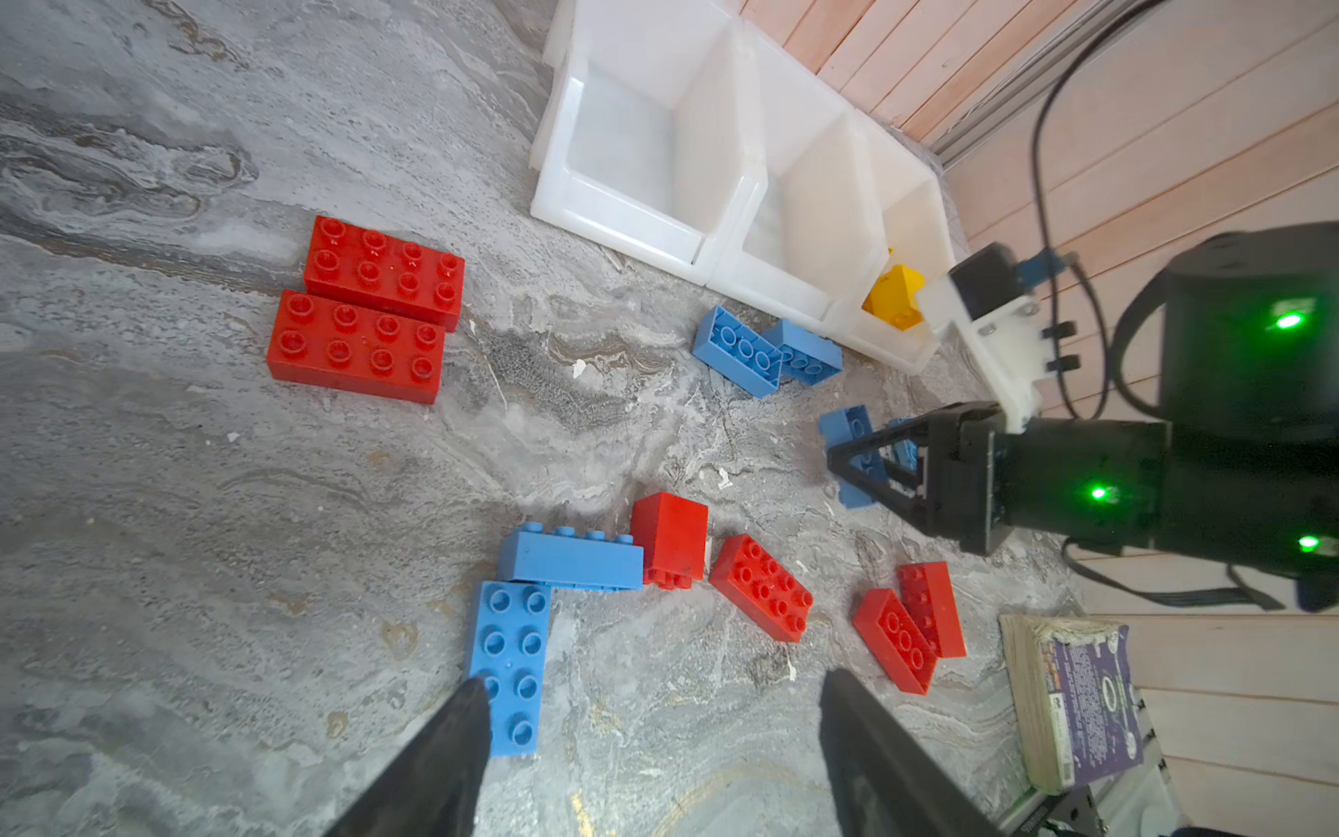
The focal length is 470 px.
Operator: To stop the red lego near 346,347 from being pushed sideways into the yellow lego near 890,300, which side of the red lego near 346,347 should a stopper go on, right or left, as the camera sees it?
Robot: right
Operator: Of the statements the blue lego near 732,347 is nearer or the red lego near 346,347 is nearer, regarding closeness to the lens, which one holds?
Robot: the red lego is nearer
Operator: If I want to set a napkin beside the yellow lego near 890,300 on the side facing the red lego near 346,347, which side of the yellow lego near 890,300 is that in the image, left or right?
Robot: left
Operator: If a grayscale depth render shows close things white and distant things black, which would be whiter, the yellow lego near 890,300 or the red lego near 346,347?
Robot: the red lego
